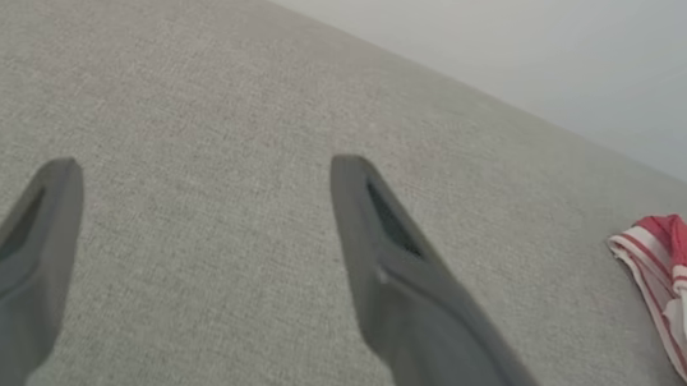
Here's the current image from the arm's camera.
Question: Which of these two is further from the camera: point (134,36), point (22,307)?
Answer: point (134,36)

Question: What is the distance between the camera and point (115,63)? Roughly is fine. Write numbers in words.
Answer: thirty-four centimetres

Question: how far apart point (367,133) and point (22,307)
Roughly is fine. Write numbers in words.
Answer: thirty-two centimetres

Question: Tell me how far into the scene point (411,298) sits, measured from the camera. Roughly is fine. Write numbers in words.
Answer: eight centimetres

Question: Point (367,133) — depth? Roughly is fine. Write numbers in words.
Answer: thirty-nine centimetres

